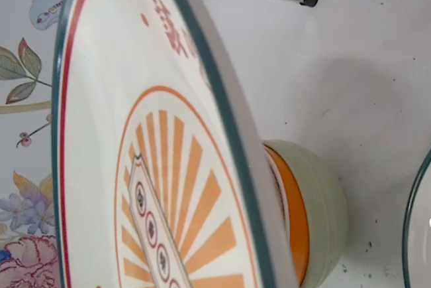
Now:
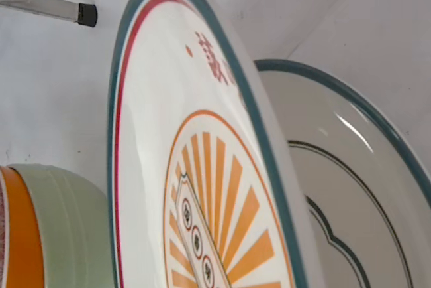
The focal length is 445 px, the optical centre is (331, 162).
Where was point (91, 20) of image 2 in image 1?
[312, 1]
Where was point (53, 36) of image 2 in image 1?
[256, 11]
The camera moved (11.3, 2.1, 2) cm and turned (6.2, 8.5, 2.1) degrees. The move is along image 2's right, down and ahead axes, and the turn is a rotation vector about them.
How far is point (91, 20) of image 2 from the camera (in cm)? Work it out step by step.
Match in image 1: (312, 1)
Lens distortion: small, but non-square pixels can throw off triangulation
Depth by eye ≈ 34.3 cm
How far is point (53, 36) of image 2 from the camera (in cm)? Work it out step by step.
Match in image 1: (256, 11)
Lens distortion: small, but non-square pixels can throw off triangulation
Depth by eye ≈ 40.3 cm
